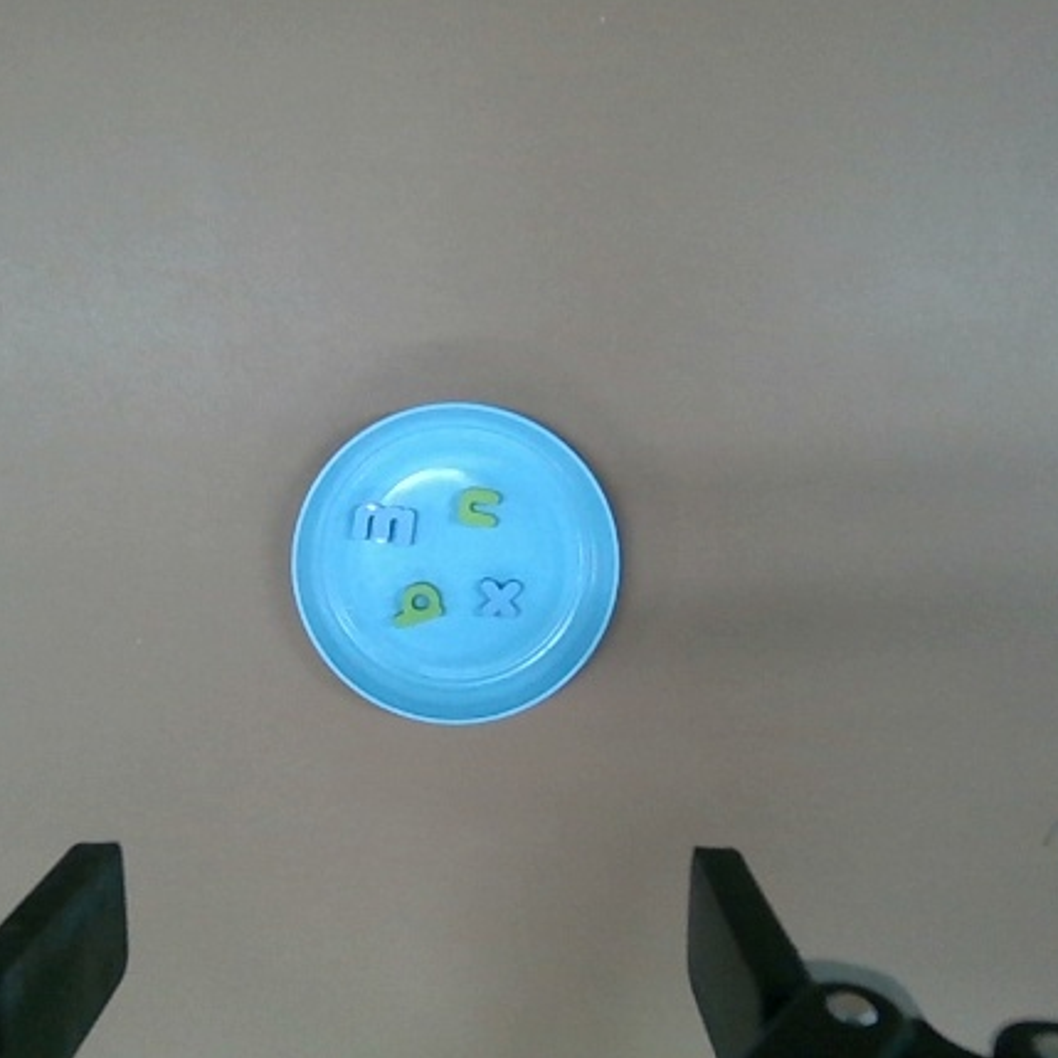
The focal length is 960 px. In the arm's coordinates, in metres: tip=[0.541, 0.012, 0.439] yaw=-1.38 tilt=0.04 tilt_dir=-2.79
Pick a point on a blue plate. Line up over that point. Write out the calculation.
Blue plate: at (455, 536)
Where the gripper would land: (446, 552)
Error right in the image ≈ 0.006 m
Error up in the image ≈ 0.010 m
Image right, in the arm's axes = (cos(yaw), sin(yaw)) = (cos(-1.38), sin(-1.38)) = (0.190, -0.982)
Image up, in the arm's axes = (-sin(yaw), cos(yaw)) = (0.982, 0.190)
Move = error right · image right + error up · image up = 0.006 · (0.190, -0.982) + 0.010 · (0.982, 0.190) = (0.011, -0.004) m
New position = tip + move = (0.541, 0.012) + (0.011, -0.004) = (0.552, 0.008) m
Length of the move = √(0.011² + (-0.004)²) = 0.012 m
Lined up already (within 0.02 m)? 0.012 < 0.02, so yes
